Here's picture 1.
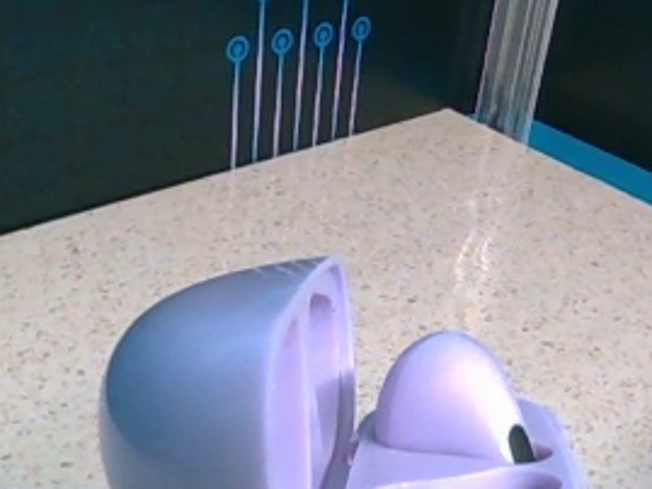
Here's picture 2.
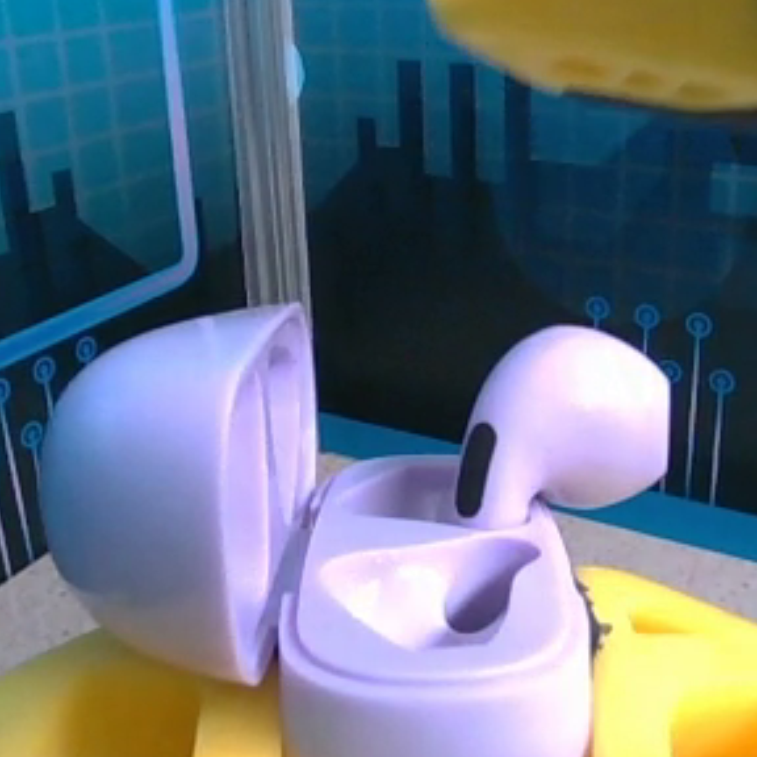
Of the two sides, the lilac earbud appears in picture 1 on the right.
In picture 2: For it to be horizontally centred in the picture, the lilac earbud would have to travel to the left.
